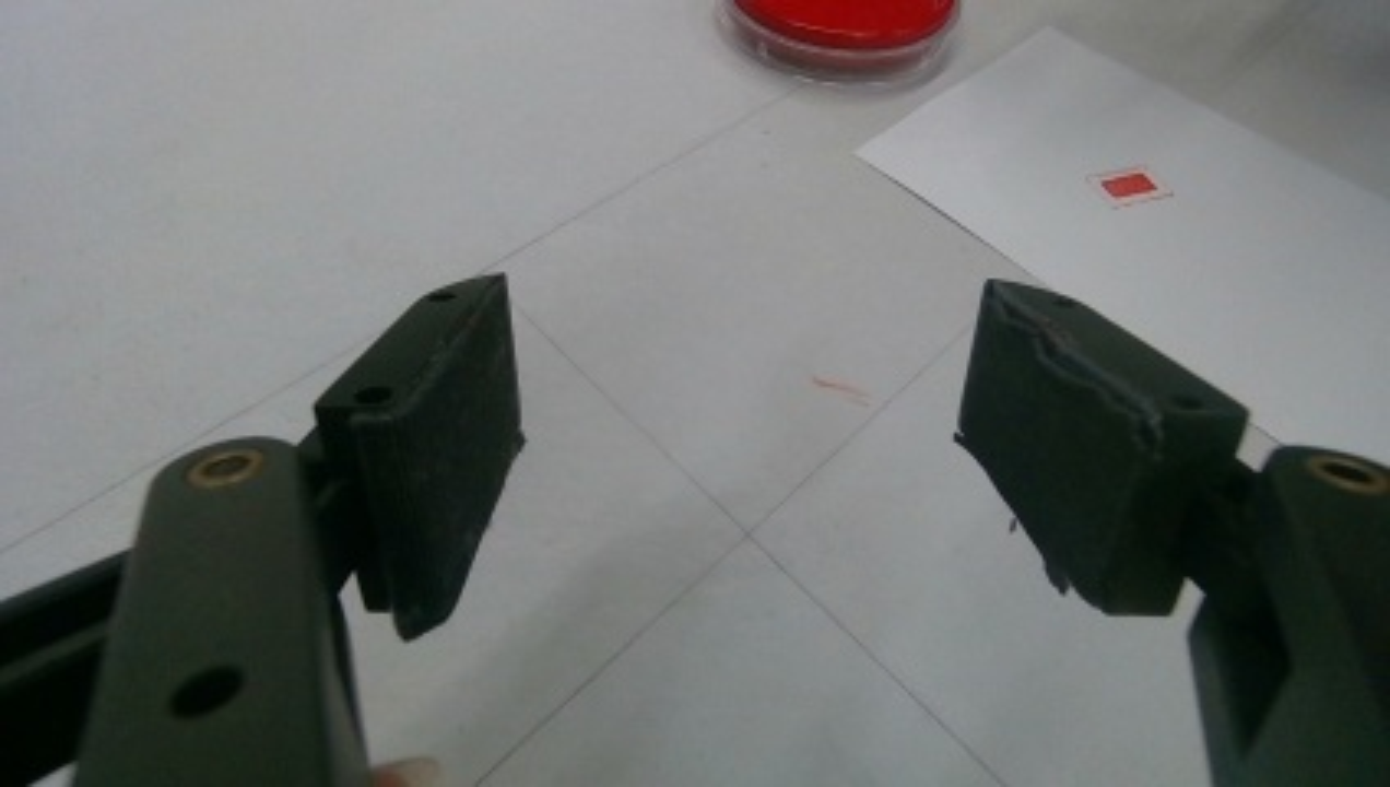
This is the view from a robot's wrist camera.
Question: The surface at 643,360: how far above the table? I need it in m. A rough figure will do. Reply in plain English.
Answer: The surface at 643,360 is 0.00 metres above the table.

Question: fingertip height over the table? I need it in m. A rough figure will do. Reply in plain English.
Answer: The fingertips are 0.05 metres off the table.

